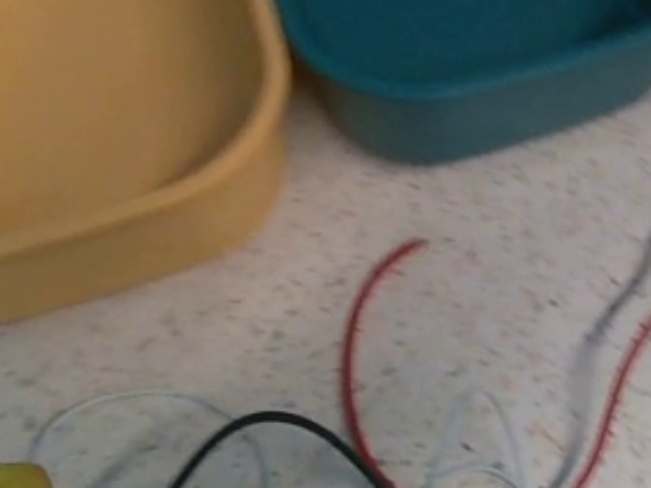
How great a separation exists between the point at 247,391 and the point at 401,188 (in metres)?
0.094

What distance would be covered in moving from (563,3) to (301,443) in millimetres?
212

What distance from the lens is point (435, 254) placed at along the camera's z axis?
32.3cm

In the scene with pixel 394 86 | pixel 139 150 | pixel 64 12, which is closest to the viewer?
pixel 394 86

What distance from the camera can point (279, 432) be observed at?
302 mm

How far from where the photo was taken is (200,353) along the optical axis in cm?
32.0

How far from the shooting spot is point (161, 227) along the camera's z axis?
290 millimetres

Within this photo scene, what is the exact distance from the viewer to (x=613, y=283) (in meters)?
0.307

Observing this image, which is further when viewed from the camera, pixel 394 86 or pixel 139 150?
pixel 139 150

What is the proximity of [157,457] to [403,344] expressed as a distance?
0.088 metres

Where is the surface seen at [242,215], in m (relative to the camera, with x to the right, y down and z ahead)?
(-0.027, -0.010, 0.311)

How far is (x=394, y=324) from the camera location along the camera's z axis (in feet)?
1.027

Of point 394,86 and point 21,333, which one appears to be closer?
point 394,86

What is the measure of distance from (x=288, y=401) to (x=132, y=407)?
0.052 meters

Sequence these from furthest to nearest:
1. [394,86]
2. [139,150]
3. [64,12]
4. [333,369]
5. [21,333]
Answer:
[64,12]
[139,150]
[21,333]
[333,369]
[394,86]

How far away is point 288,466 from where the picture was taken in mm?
296

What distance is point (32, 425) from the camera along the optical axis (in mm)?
317

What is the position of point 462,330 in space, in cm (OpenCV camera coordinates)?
(4.8, 3.0, 30.8)

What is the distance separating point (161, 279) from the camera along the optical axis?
336 mm

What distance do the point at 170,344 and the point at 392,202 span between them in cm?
9.4

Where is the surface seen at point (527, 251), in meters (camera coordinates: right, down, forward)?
(0.074, 0.003, 0.318)

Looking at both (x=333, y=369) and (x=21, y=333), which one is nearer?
(x=333, y=369)

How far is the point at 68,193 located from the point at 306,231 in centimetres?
9.2
